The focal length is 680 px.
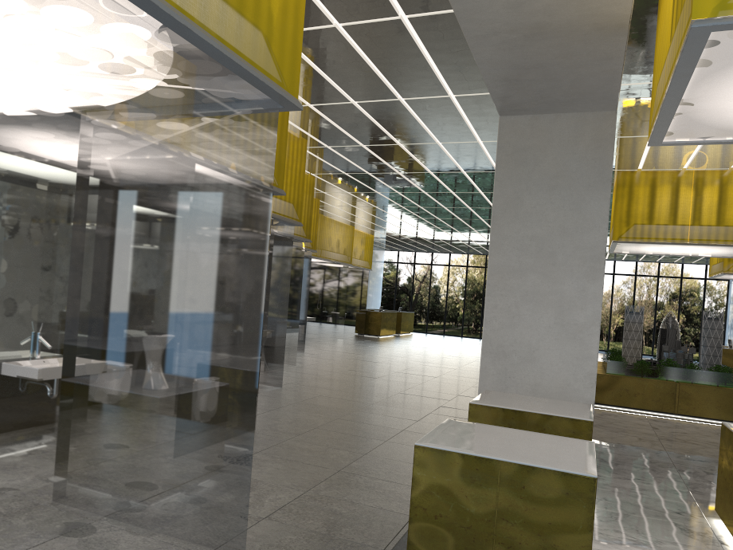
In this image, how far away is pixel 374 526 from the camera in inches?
278

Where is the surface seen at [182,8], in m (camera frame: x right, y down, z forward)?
(-1.09, -1.63, 4.03)

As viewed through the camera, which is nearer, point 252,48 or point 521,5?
point 252,48

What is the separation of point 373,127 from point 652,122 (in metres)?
7.93

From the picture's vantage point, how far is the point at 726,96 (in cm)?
639

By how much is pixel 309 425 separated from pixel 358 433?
0.85m

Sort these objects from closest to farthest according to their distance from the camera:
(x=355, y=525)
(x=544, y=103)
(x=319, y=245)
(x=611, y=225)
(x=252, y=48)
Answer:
(x=252, y=48), (x=355, y=525), (x=544, y=103), (x=611, y=225), (x=319, y=245)

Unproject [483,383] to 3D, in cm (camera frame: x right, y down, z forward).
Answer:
(179, 173, 1166)

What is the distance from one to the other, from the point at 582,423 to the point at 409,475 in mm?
2279

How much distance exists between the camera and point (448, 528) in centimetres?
567

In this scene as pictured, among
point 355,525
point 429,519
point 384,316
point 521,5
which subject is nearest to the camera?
point 429,519

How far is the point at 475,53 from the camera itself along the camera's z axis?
8.87 m

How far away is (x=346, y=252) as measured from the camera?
35278mm

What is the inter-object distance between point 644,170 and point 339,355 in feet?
39.4

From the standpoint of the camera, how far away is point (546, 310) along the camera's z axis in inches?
452

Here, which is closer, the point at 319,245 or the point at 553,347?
the point at 553,347

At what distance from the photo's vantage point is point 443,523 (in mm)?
5683

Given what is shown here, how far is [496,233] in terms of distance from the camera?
38.5ft

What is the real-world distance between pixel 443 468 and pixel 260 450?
4.50 metres

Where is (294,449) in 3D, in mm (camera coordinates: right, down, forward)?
(-1044, 2546, 9963)

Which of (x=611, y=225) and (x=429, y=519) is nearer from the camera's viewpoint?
(x=429, y=519)

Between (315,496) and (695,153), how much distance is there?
12.8 metres

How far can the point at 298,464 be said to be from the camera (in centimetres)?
912
